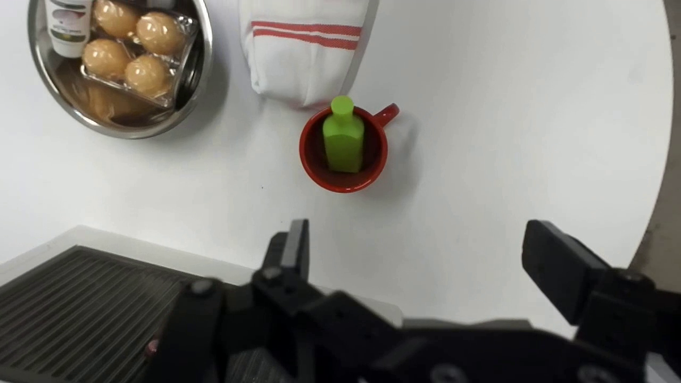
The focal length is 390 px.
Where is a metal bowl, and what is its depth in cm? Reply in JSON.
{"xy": [205, 80], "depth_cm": 41.4}
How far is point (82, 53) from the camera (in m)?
0.422
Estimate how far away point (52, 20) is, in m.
0.405
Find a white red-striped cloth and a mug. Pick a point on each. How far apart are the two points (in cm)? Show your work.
White red-striped cloth: at (303, 64), depth ≈ 41.8 cm
Mug: at (340, 183), depth ≈ 42.7 cm
Gap in the image plane ≈ 13.4 cm
Depth gap = 42.7 - 41.8 = 0.9 cm
Distance = sqrt(gap in the image plane^2 + depth gap^2) = sqrt(13.4^2 + 0.9^2) = 13.4 cm
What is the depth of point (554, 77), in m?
0.439
